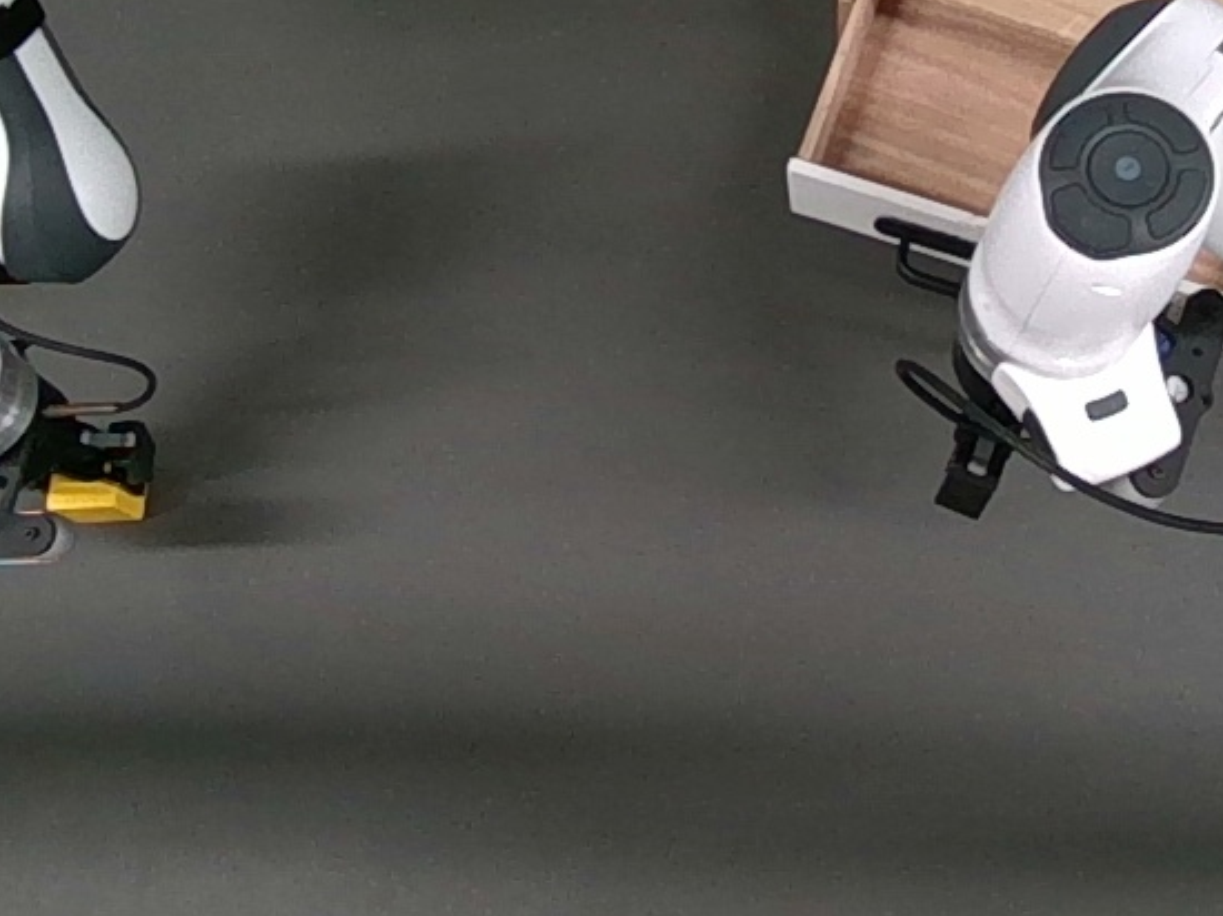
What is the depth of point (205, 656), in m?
1.02
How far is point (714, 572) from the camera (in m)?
1.03
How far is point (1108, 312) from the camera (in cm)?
59.4
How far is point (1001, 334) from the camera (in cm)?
66.5
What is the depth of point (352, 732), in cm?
100.5
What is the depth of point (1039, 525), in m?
1.03
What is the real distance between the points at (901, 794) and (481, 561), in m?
0.34
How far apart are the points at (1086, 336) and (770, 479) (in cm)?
46.8
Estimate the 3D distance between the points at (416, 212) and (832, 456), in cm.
38.0
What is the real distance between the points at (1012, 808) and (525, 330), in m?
0.49
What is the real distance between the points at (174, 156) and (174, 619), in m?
0.37
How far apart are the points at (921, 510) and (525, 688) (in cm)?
30.6
